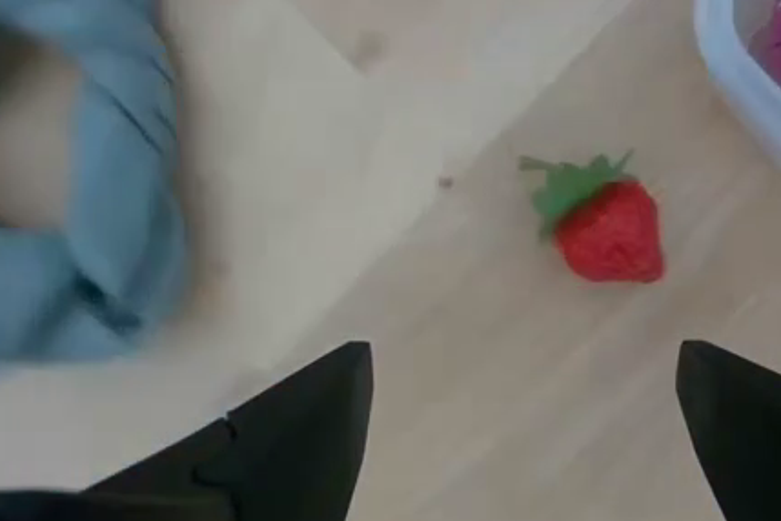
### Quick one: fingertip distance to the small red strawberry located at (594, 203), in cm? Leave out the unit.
8.4

